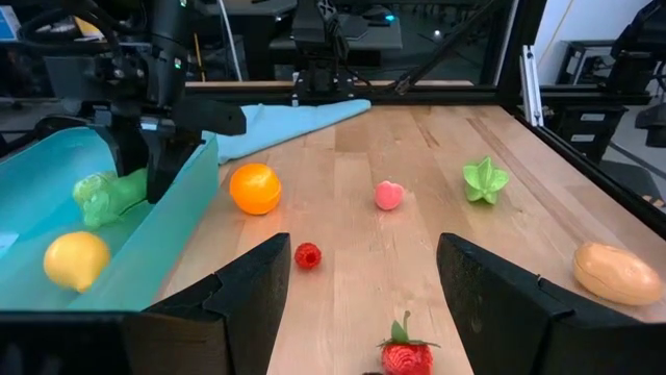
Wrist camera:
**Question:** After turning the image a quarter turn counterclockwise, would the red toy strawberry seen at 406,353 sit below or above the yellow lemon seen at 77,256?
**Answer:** above

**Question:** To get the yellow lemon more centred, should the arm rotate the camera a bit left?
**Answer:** yes

